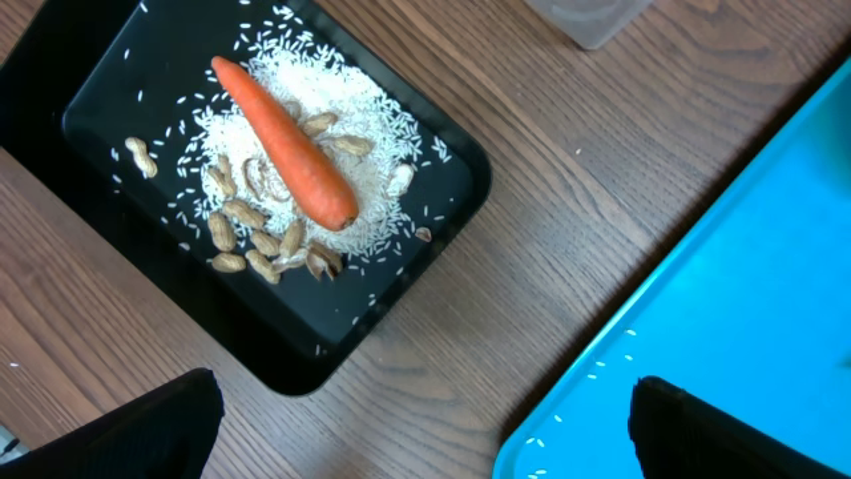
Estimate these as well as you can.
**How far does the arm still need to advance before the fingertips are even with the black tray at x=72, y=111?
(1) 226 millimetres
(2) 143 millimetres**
(1) 226 millimetres

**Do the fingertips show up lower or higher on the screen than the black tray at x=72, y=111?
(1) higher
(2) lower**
(2) lower

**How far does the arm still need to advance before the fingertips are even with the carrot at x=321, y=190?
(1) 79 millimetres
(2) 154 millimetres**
(2) 154 millimetres

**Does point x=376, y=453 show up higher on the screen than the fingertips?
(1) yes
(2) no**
(2) no

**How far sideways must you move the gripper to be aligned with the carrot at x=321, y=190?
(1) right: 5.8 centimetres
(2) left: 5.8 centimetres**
(2) left: 5.8 centimetres

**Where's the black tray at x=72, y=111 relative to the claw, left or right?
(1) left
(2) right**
(1) left

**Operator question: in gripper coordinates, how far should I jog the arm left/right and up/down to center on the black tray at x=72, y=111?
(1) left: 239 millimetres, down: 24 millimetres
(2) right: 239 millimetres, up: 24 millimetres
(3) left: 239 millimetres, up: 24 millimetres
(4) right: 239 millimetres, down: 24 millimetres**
(3) left: 239 millimetres, up: 24 millimetres

